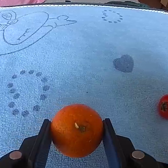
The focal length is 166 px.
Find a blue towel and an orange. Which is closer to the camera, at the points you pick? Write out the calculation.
Blue towel: pixel (78, 54), depth ≈ 22.8 cm
Orange: pixel (75, 142), depth ≈ 10.1 cm
Depths: 10.1 < 22.8
Closer: orange
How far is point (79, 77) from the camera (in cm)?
19.8
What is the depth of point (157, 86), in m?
0.194
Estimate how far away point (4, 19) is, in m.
0.310
